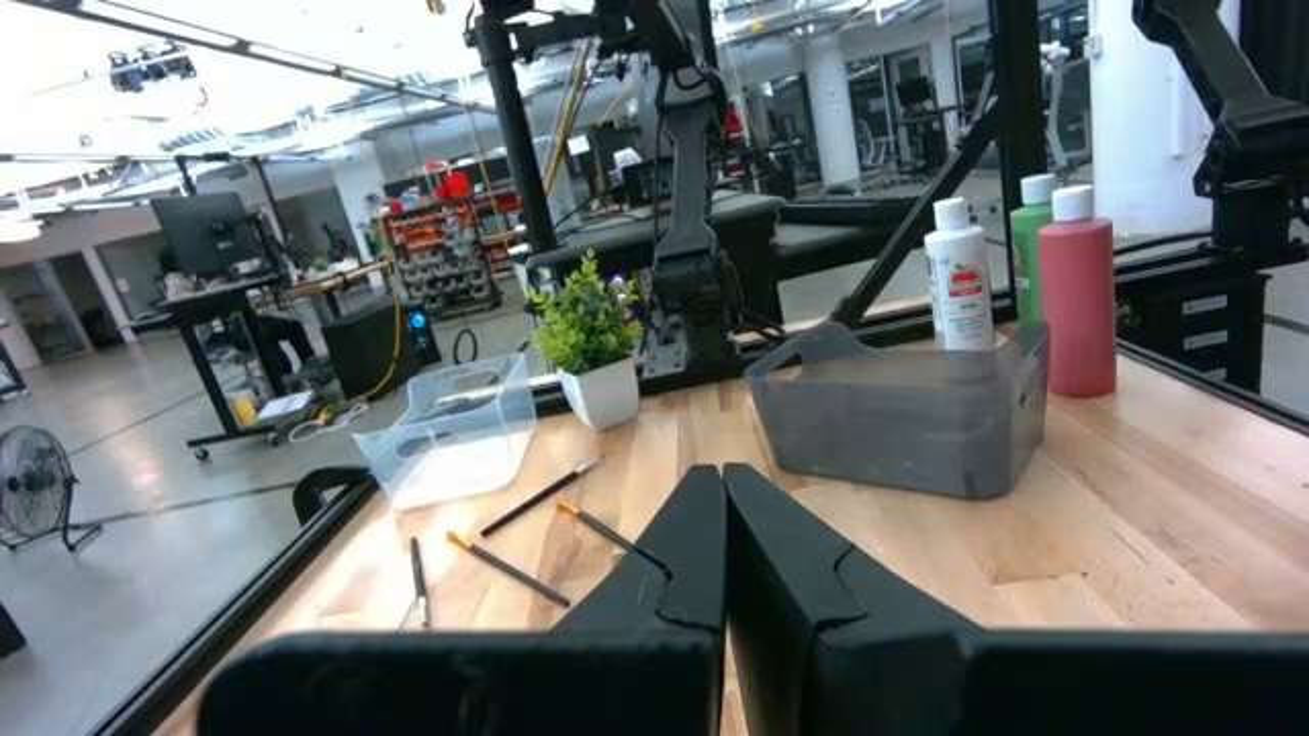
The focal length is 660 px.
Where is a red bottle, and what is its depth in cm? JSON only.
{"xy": [1074, 238], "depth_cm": 49.9}
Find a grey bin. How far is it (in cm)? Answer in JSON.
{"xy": [921, 420], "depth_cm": 44.1}
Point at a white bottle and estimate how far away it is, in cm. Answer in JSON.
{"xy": [956, 244], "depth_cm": 54.5}
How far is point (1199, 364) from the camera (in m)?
0.755
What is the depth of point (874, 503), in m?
0.460
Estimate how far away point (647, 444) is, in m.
0.650
